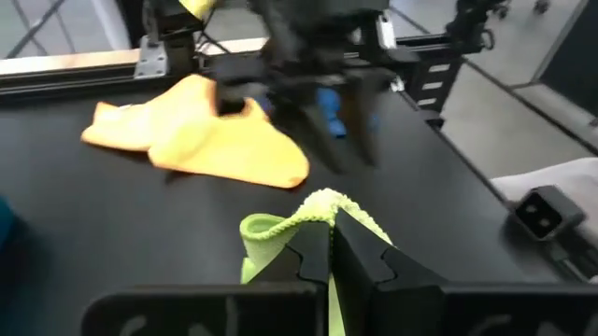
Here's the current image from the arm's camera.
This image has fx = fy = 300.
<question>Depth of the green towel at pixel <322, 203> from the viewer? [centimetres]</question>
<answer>10.7 centimetres</answer>
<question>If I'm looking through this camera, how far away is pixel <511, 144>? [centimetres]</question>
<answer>175.3 centimetres</answer>
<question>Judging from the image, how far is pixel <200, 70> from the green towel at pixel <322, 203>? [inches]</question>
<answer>20.4 inches</answer>
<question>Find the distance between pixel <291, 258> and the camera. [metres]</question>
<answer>0.068 metres</answer>
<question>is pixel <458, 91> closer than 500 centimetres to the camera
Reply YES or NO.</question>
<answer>YES</answer>
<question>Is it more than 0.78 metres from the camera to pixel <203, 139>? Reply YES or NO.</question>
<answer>NO</answer>
